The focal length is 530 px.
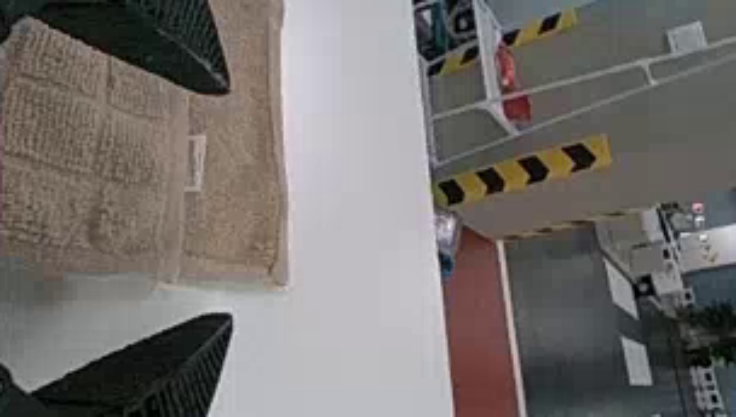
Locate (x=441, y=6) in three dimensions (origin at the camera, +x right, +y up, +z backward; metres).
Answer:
(0.378, 1.026, -2.621)

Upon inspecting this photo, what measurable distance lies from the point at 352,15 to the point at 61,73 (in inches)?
9.76

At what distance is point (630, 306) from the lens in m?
6.841

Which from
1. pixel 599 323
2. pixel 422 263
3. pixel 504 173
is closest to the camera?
pixel 422 263

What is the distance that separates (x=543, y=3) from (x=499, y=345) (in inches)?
66.10

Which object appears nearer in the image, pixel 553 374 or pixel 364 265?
pixel 364 265

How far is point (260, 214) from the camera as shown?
0.886ft

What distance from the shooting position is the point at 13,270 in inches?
7.17

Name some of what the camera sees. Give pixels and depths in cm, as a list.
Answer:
- small white label [197,163]: 24.9 cm

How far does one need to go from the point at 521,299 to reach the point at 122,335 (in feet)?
10.286

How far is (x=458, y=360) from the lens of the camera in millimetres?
2256

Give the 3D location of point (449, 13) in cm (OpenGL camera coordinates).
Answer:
(41.3, 98.5, -260.8)

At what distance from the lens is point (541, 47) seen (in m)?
2.224

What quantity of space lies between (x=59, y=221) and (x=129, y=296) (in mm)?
39

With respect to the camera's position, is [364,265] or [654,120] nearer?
[364,265]

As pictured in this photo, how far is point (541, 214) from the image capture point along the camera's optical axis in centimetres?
251.0

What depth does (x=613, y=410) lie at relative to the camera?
4501 millimetres

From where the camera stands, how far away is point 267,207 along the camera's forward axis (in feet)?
0.901
